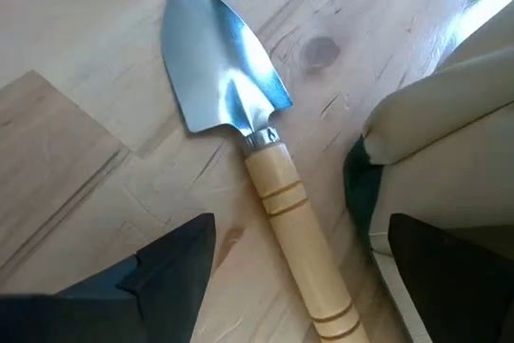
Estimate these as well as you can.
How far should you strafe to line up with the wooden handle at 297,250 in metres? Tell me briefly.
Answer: Should be 0.004 metres to the left.
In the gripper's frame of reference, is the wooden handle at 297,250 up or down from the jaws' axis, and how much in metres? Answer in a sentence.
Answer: Offset is 0.012 metres down.
